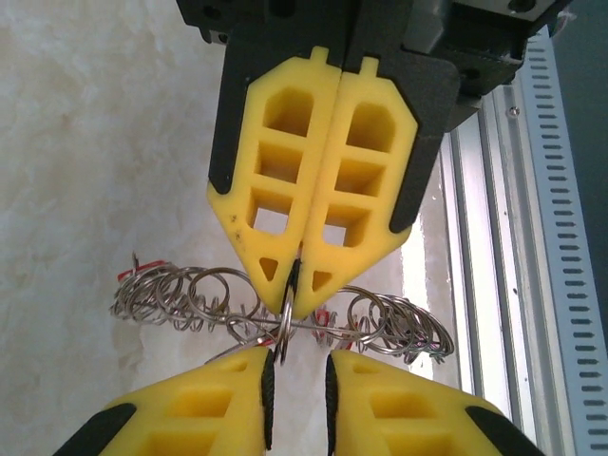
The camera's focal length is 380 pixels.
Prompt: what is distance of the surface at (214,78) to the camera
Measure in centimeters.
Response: 36.8 cm

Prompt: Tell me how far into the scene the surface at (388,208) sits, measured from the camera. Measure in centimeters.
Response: 8.9 cm

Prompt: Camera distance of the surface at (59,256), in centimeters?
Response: 32.5 cm

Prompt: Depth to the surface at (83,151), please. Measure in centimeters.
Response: 34.8 cm

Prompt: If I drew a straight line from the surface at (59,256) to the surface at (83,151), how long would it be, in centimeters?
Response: 10.0 cm

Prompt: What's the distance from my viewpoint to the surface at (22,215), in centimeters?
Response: 33.2 cm

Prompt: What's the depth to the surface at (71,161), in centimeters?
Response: 34.5 cm

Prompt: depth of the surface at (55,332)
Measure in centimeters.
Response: 31.0 cm

